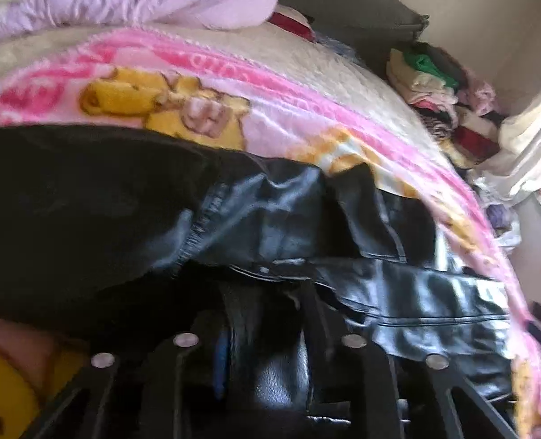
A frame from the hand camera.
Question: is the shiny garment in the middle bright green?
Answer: no, it's black

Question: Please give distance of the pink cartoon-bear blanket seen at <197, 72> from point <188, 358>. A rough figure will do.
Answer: 41 cm.

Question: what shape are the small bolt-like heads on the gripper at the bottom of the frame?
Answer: round

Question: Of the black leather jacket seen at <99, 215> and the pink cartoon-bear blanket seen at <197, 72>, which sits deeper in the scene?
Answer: The pink cartoon-bear blanket.

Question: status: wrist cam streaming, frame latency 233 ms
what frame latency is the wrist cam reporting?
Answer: The wrist cam is reporting a frame latency of 233 ms.

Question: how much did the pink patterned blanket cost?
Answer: can't tell from a photo

